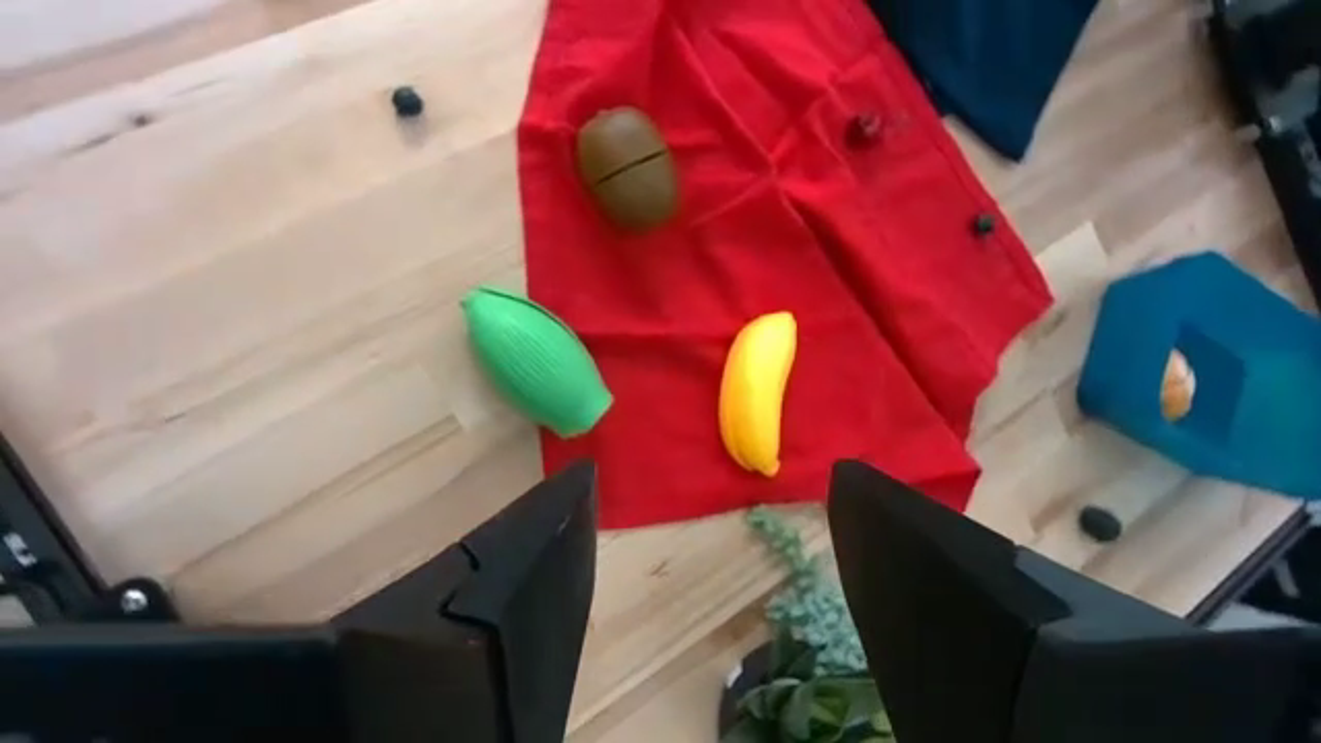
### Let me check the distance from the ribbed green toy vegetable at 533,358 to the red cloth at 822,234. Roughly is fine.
Close to 20 cm.

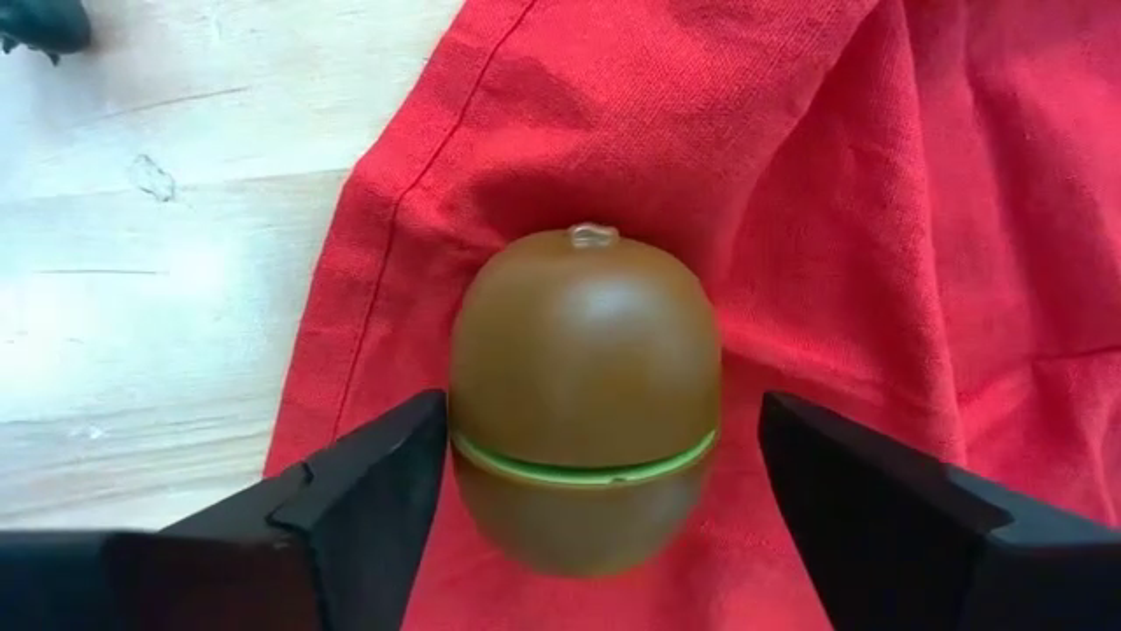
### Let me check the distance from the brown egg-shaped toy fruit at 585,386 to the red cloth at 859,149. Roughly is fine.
Close to 8 cm.

